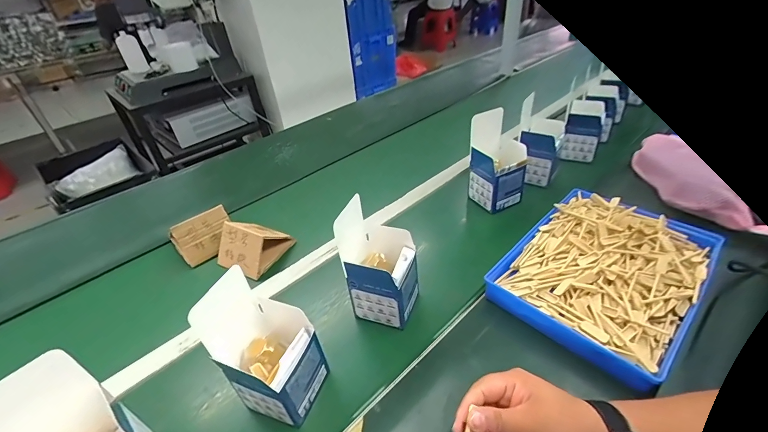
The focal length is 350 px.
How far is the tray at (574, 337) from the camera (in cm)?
53.9
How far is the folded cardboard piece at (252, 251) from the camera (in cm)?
66.5
